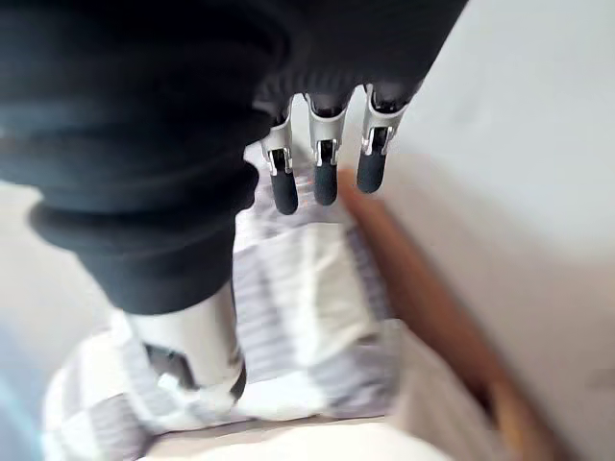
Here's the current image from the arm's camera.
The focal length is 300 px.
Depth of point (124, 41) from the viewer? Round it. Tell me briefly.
The distance from the camera to point (124, 41) is 0.04 meters.
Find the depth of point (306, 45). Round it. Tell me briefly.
In this image, the depth of point (306, 45) is roughly 0.06 meters.
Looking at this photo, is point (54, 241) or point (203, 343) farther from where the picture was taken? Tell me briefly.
Of point (54, 241) and point (203, 343), the camera is farther from point (203, 343).
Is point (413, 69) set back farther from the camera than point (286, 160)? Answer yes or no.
no
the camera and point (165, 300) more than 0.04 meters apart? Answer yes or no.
yes
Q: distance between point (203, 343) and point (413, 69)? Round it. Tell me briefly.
In the real scene, point (203, 343) and point (413, 69) are separated by 0.10 meters, point to point.
